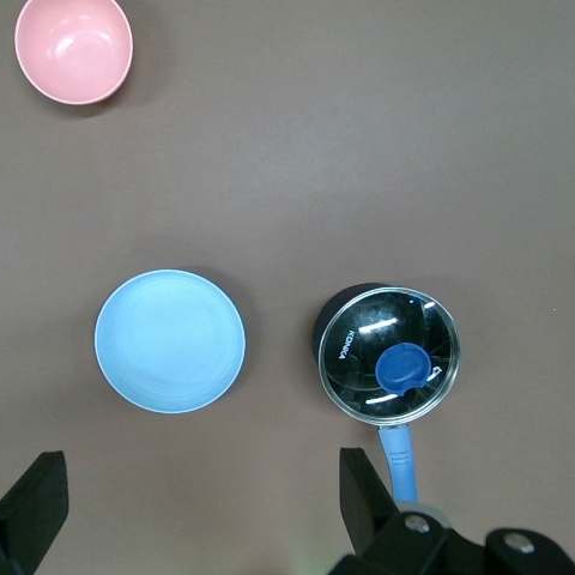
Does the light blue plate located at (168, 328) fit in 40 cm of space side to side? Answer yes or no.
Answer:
Yes
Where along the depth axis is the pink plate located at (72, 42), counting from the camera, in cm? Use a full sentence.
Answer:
From the viewpoint of this photo, the pink plate located at (72, 42) is 57.0 cm away.
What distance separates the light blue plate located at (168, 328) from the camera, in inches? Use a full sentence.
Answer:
Along the camera's viewing axis, the light blue plate located at (168, 328) is 24.9 in out.
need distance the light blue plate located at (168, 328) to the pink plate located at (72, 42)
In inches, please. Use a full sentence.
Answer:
Measured in 3D, the distance from the light blue plate located at (168, 328) to the pink plate located at (72, 42) is 15.0 in.
